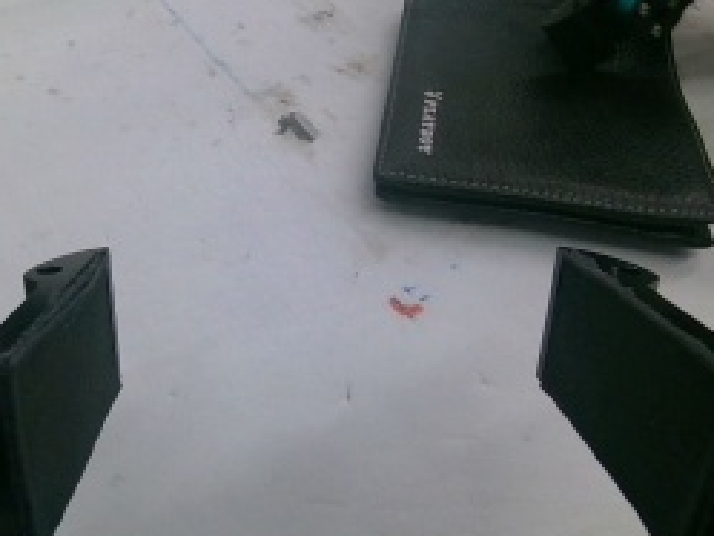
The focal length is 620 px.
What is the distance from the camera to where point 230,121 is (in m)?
0.22

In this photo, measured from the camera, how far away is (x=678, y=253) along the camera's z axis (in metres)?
0.20

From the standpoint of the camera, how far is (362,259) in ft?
0.60

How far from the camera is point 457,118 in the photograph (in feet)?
0.67

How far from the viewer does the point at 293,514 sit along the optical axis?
0.445 feet

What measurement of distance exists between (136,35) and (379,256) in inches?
5.66

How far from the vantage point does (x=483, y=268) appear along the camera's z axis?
7.34 inches

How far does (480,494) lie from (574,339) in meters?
0.06

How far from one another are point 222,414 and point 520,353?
0.259 ft

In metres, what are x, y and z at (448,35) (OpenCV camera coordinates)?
(0.032, -0.084, 0.234)

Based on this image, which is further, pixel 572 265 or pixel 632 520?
pixel 632 520

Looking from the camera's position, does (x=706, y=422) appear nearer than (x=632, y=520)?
Yes

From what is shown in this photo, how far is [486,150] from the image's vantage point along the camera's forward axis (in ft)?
0.65

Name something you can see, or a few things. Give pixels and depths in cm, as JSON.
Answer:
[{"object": "black leather wallet", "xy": [540, 121], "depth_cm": 20.7}]

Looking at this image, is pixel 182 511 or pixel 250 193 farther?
pixel 250 193

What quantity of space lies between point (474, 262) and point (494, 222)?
18mm

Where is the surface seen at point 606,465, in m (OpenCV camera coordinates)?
(0.036, 0.029, 0.094)

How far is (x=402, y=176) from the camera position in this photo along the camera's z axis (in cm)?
18.7
